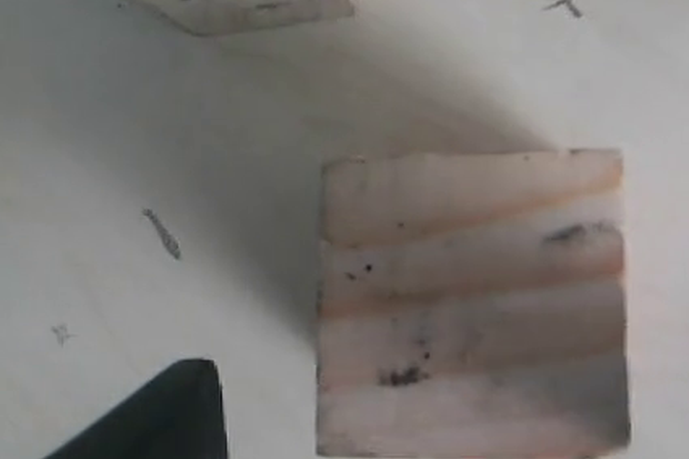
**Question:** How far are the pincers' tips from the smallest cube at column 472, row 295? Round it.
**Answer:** 2 cm

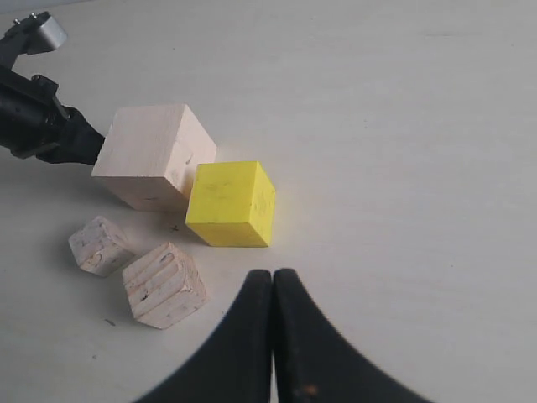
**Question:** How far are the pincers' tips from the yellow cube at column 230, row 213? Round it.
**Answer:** 23 cm

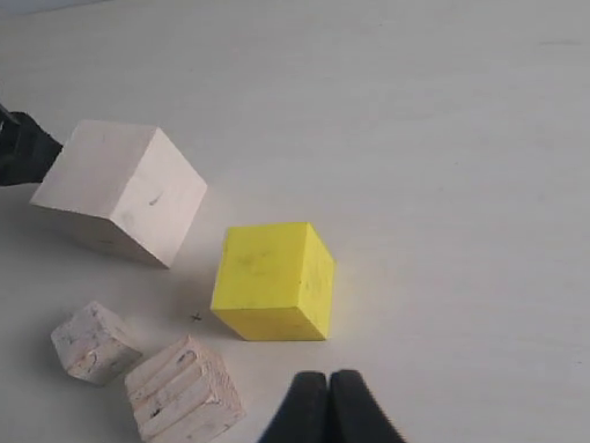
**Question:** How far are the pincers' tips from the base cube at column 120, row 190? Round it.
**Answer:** 31 cm

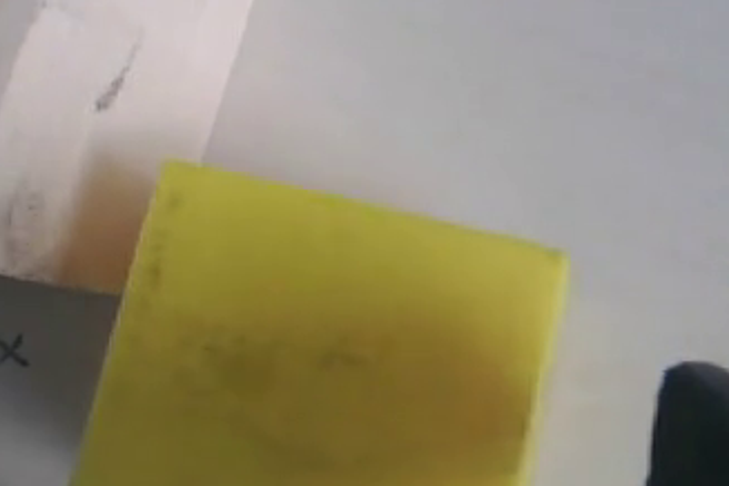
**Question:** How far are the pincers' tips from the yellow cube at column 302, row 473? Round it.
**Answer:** 3 cm

